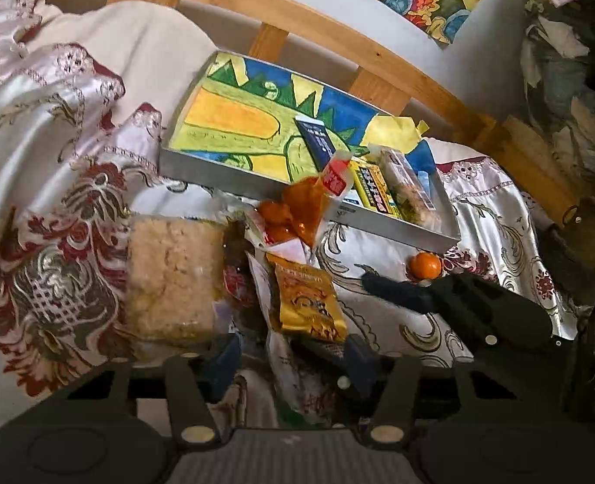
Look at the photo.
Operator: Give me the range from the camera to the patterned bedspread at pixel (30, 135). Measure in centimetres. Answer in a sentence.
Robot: From where the picture was taken, the patterned bedspread at pixel (30, 135) is about 15.8 cm away.
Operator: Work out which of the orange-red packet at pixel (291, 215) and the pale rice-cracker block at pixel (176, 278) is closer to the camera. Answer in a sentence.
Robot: Of the orange-red packet at pixel (291, 215) and the pale rice-cracker block at pixel (176, 278), the camera is closer to the pale rice-cracker block.
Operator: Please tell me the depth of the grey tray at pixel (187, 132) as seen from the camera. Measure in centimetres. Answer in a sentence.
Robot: From where the picture was taken, the grey tray at pixel (187, 132) is about 32.6 cm away.
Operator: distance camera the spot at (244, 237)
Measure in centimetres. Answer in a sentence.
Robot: From the viewpoint of this photo, the spot at (244, 237) is 23.5 cm away.
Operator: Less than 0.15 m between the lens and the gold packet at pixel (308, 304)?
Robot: no
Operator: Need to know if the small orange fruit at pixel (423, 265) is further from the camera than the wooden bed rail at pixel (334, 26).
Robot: no
